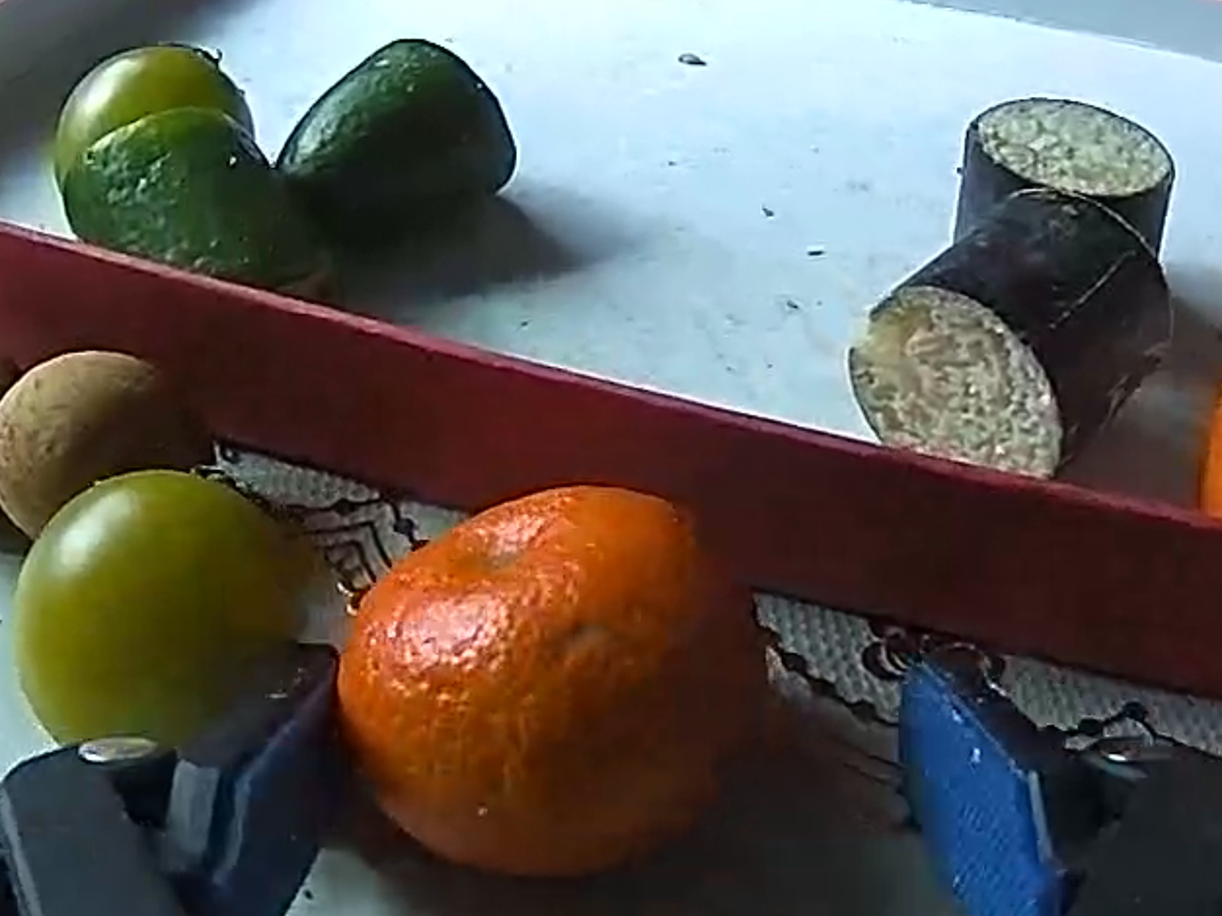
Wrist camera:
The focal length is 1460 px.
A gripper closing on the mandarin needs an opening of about 4 cm.
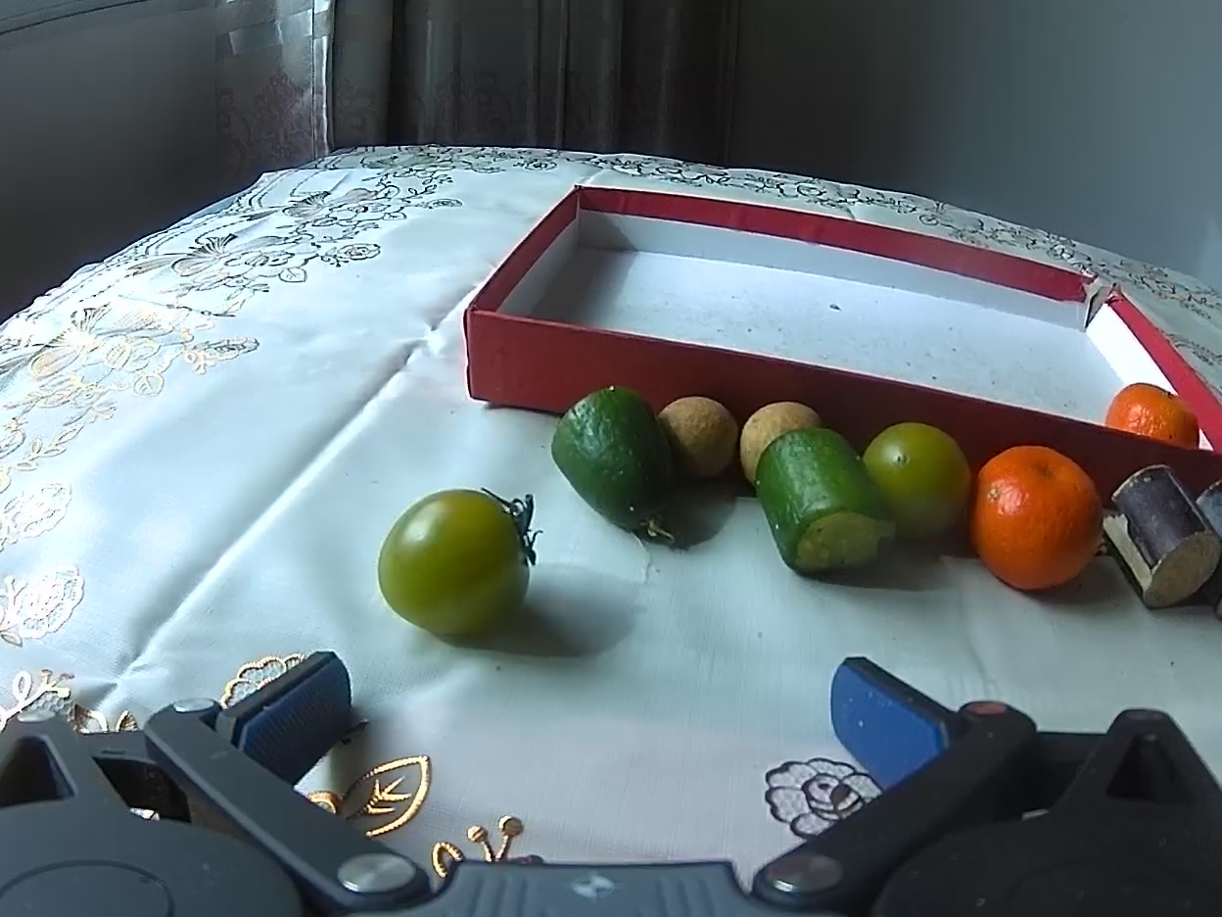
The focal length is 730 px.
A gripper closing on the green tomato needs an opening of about 3 cm.
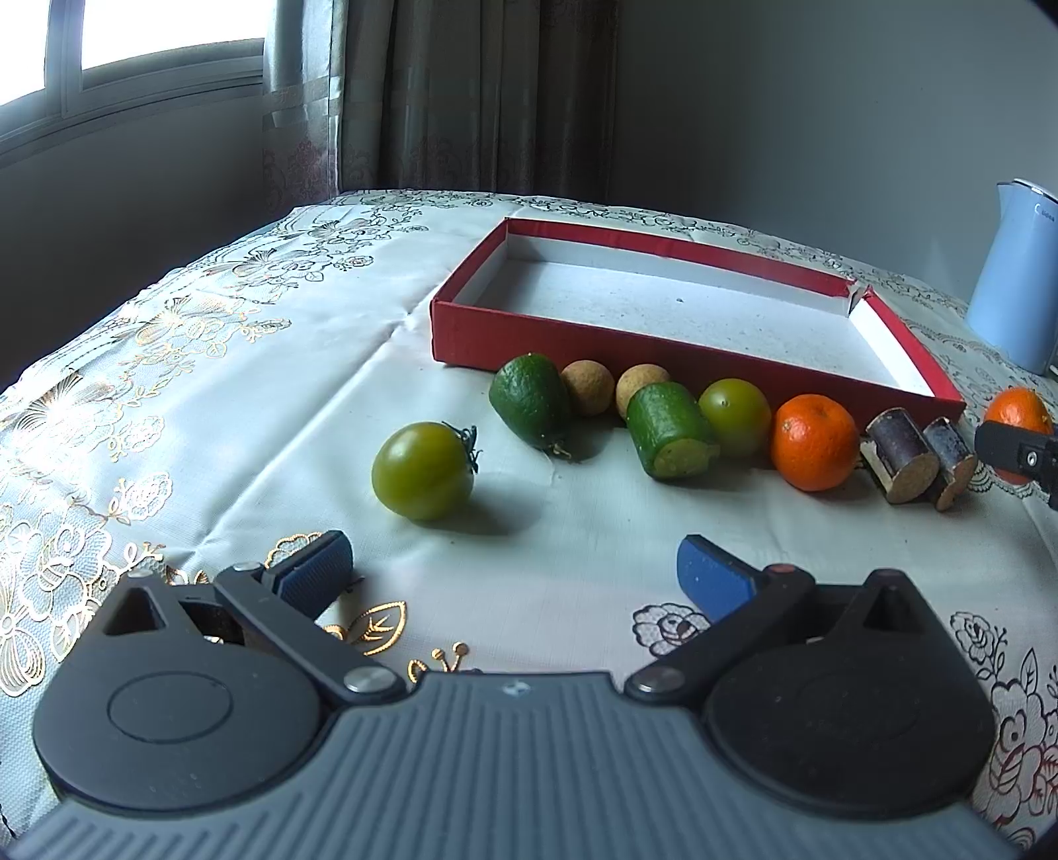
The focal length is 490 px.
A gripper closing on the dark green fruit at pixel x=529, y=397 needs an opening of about 3 cm.
